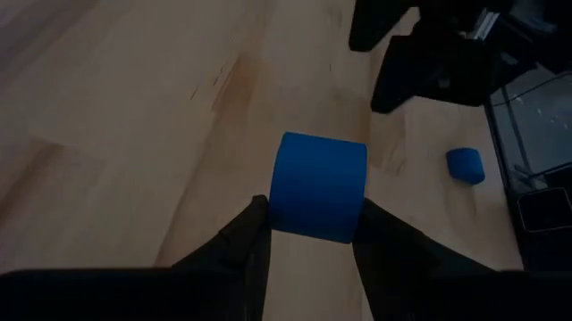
- distance from camera to the point at <310, 225>? No need to be exact.
- The depth of the point at <310, 225> is 9 cm.
- How far is the blue block at <317, 186> from where the picture was taken? No need to be exact.
- The blue block at <317, 186> has a depth from the camera of 9 cm.
- am i right that the point at <251, 36> is further from camera than the point at <498, 175>
- No
- From the camera, how far is the point at <457, 181>? No need to be exact.
- The depth of the point at <457, 181> is 30 cm.
- How far would I have to move to get from the point at <138, 210> to the blue block at <317, 186> in a straight line? No need to be exact.
- As the crow flies, the point at <138, 210> to the blue block at <317, 186> is 12 cm.
